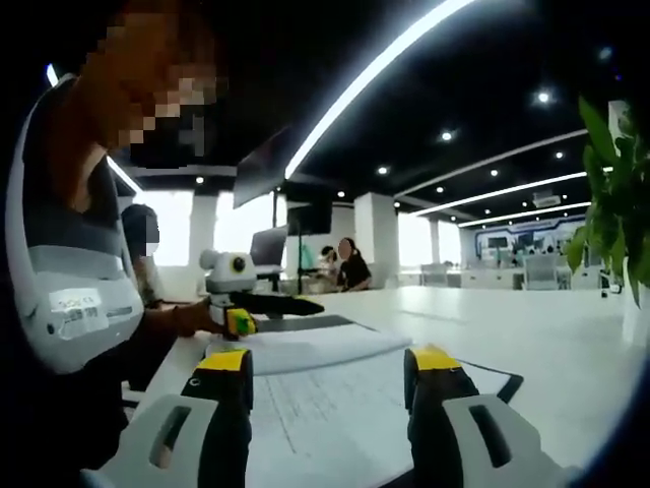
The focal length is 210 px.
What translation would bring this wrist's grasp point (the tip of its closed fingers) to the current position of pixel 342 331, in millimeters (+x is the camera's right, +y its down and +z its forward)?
(16, 112, 289)

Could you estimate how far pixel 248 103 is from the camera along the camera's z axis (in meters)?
2.136

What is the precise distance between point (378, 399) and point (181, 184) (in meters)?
5.263

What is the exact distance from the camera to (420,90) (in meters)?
1.891

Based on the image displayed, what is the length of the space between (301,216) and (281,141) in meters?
1.244

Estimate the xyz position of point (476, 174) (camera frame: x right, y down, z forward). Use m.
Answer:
(3.136, -1.614, 3.574)

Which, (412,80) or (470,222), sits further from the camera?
(470,222)

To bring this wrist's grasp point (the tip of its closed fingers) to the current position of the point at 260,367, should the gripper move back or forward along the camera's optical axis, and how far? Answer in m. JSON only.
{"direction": "forward", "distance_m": 0.113}

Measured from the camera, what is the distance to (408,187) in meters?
4.593

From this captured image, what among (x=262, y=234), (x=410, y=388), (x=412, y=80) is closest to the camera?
(x=410, y=388)

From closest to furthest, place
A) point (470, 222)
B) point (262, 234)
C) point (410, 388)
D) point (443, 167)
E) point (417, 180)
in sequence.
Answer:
point (410, 388) → point (262, 234) → point (443, 167) → point (417, 180) → point (470, 222)

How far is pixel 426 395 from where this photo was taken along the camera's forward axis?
2.42 inches

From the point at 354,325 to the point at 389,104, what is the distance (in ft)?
9.273

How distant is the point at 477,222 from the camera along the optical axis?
5.413m

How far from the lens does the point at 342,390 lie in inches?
7.61

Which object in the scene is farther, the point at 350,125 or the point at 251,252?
the point at 350,125

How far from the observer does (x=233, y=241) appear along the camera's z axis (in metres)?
4.415

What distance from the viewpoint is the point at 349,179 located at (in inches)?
177.32

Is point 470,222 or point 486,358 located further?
point 470,222

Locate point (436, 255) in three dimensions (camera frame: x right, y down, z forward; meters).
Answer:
(3.054, 0.158, 5.619)

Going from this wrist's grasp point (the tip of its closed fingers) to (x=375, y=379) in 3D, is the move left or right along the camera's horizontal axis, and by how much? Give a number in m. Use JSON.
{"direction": "right", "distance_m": 0.043}

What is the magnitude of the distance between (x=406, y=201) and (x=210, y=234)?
4943 mm

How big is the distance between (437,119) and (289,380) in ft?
10.926

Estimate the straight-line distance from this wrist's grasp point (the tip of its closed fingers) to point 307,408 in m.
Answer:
0.103

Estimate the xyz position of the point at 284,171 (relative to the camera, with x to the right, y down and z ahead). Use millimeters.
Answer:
(-231, -408, 1044)

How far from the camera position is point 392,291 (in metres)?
1.143

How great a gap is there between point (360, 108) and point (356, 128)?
1.517ft
